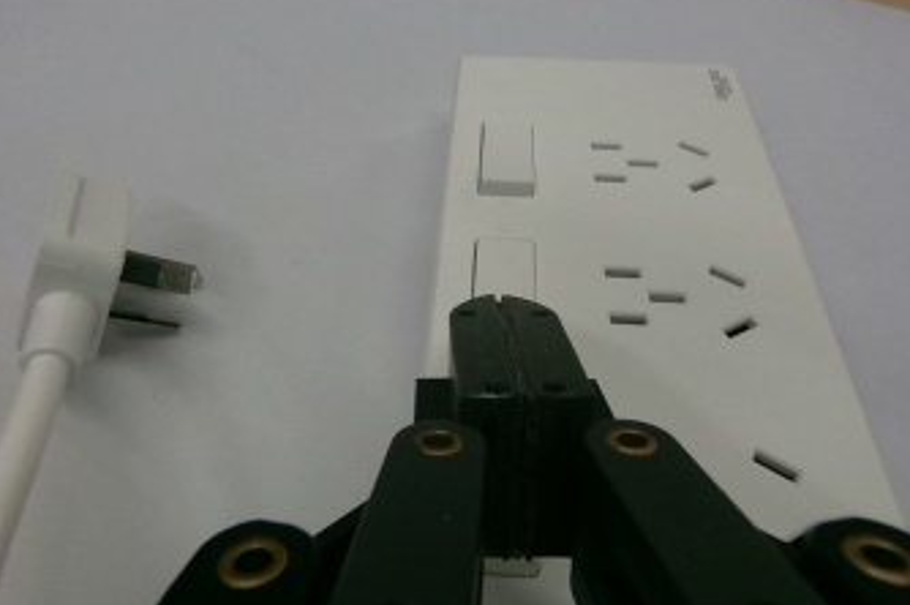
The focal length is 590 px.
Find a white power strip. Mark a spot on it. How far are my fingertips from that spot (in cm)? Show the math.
Where the fingertips would meet: at (492, 353), depth ≈ 11.2 cm
White power strip: at (617, 219), depth ≈ 14.1 cm
Forward = object depth − fingertip depth = 14.1 − 11.2 = 2.9 cm
Right of the fingertips ≈ 3.2 cm
Down from the fingertips ≈ -3.0 cm
Total distance = √(forward² + right² + down²) = √(2.9² + 3.2² + (-3.0)²) = 5.3 cm
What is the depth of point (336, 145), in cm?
19.6
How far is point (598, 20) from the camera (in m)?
0.241
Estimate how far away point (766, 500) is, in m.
0.102
